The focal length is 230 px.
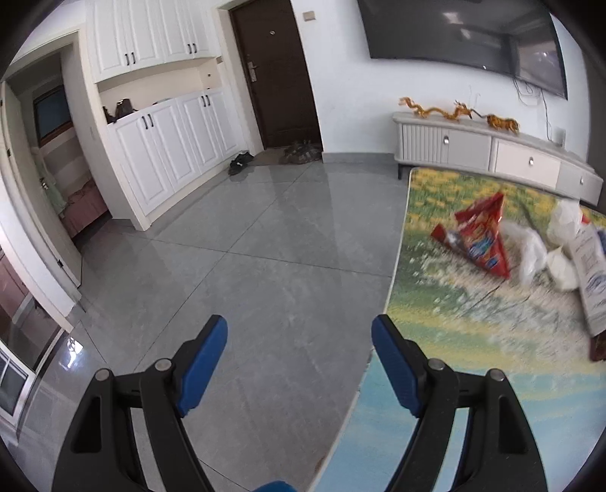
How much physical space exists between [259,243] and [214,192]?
99.4 cm

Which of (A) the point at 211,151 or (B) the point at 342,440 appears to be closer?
(B) the point at 342,440

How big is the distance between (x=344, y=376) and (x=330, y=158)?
1.624 metres

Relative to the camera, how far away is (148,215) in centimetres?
159.1

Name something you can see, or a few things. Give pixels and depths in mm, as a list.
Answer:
- grey floor (227, 246): 1131 mm
- red packet (480, 234): 176 mm

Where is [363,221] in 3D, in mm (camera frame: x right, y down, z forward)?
(301, -162, 1073)

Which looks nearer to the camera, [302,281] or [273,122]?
[302,281]

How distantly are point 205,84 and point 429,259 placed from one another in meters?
2.802

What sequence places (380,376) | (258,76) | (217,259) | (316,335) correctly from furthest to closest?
(258,76)
(217,259)
(316,335)
(380,376)

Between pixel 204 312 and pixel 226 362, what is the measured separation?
252 millimetres

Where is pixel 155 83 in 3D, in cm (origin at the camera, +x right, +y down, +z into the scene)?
(-133.7, -158.6, 138.0)

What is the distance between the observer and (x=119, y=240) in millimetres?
1586

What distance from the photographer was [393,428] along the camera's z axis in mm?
105

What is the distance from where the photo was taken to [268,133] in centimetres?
240.4

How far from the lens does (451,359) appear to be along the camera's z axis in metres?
0.129

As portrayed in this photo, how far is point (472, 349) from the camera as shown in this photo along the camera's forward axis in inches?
5.07

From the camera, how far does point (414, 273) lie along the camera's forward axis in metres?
0.199

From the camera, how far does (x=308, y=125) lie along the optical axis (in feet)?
7.001
